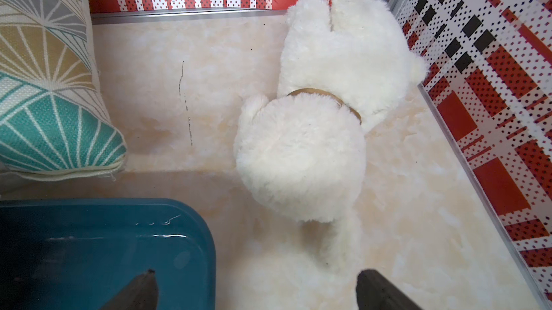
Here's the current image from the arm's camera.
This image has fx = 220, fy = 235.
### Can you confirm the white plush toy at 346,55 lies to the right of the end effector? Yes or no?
yes

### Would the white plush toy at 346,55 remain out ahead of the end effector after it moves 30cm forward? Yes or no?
no

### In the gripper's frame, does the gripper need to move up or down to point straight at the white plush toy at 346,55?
up

